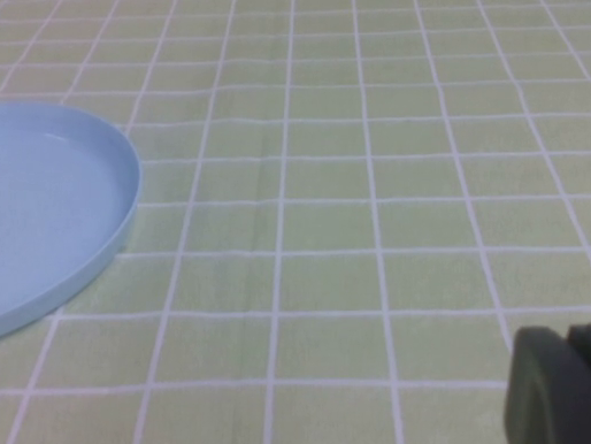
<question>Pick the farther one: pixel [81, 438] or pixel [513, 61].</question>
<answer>pixel [513, 61]</answer>
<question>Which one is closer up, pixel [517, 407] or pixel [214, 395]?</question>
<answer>pixel [517, 407]</answer>
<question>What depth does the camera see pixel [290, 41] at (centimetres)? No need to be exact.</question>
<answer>47</answer>
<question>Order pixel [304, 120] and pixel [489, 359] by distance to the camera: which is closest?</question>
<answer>pixel [489, 359]</answer>
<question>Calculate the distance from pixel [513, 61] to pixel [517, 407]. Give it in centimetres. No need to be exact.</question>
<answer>37</answer>
